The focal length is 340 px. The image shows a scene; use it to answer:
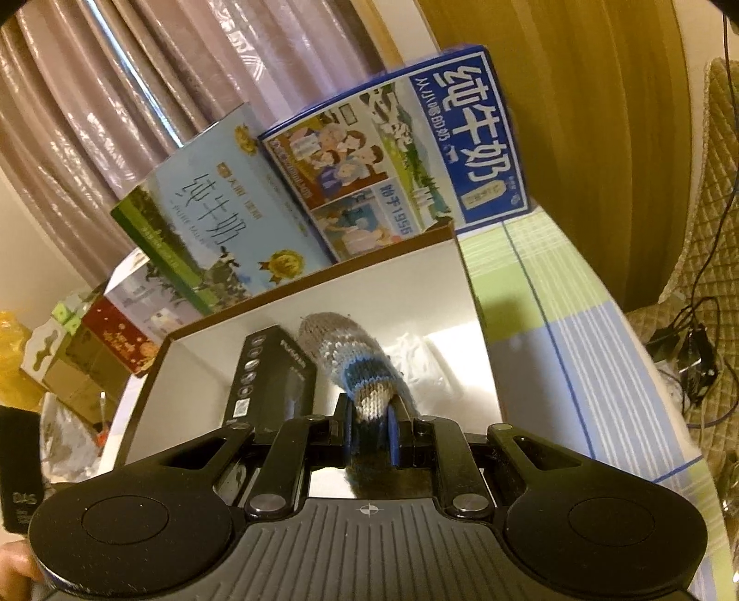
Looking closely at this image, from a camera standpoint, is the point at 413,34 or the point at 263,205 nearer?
the point at 263,205

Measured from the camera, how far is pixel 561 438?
0.747ft

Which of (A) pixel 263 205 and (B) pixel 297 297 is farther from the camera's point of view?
(A) pixel 263 205

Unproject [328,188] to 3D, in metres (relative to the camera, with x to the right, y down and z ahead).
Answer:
(-0.051, -0.161, 0.406)

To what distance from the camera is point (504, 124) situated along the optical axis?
1.081 ft

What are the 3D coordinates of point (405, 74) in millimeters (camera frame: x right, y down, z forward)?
(38, -261, 300)

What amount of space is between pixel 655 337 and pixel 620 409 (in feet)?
1.19

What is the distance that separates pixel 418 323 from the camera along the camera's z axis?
13.33 inches

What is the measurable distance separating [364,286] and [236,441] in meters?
0.24

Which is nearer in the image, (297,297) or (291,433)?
(291,433)

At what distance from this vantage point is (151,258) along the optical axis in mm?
402

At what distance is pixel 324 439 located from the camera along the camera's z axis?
0.293ft

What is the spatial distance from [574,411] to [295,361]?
0.873 feet

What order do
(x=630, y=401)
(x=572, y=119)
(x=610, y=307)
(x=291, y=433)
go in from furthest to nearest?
1. (x=572, y=119)
2. (x=610, y=307)
3. (x=630, y=401)
4. (x=291, y=433)

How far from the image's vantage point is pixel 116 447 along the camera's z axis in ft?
1.52

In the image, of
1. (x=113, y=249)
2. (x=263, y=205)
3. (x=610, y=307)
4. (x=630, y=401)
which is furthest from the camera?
(x=113, y=249)

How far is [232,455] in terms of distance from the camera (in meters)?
0.07

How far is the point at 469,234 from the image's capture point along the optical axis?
0.44 m

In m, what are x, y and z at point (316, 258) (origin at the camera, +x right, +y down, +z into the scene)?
(-0.069, -0.079, 0.442)

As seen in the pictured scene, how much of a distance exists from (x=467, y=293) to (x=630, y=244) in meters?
0.56

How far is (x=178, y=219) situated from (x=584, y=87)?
0.62 meters

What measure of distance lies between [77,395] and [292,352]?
1.17 m

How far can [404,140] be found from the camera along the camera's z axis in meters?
0.36
